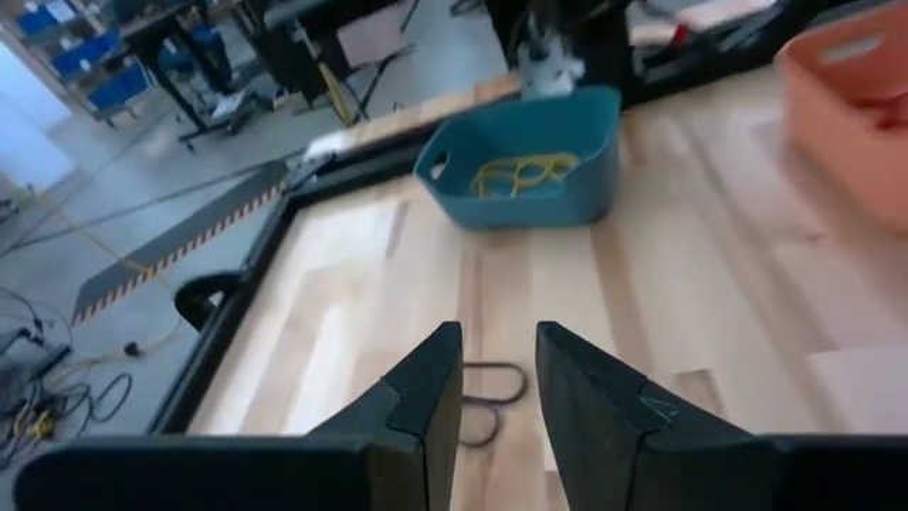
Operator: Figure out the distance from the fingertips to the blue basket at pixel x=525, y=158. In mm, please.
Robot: 337
